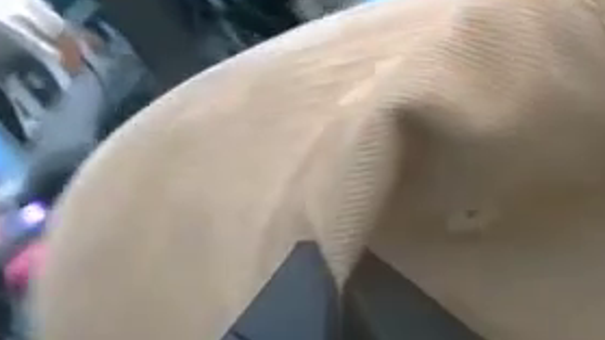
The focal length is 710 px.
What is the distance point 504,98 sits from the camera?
11.2 cm

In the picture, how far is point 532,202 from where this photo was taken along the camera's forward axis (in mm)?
124

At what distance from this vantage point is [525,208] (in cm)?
12.4

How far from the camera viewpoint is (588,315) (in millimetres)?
130

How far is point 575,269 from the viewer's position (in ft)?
0.43

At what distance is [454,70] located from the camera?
0.11 metres
